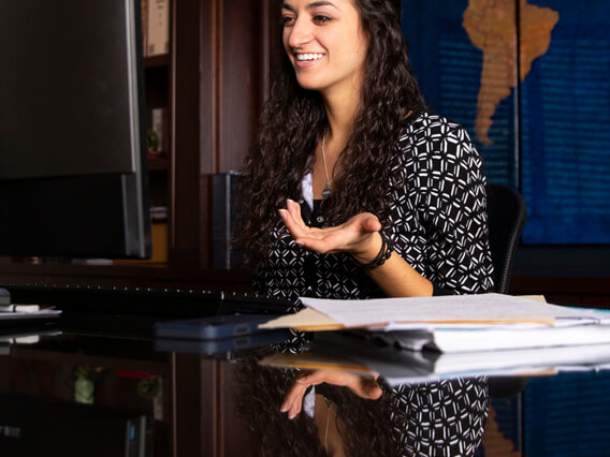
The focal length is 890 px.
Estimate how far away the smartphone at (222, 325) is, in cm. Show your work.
Opposite edges: (154, 330), (275, 317)
Physical size parallel to the image plane ≈ 13.9 cm
Size in pixels = √((275 − 154)² + (330 − 317)²) = 122 px
Distance from the camera = focal length × physical size / size in pixels = 890 × 13.9 / 122 = 101.4 cm
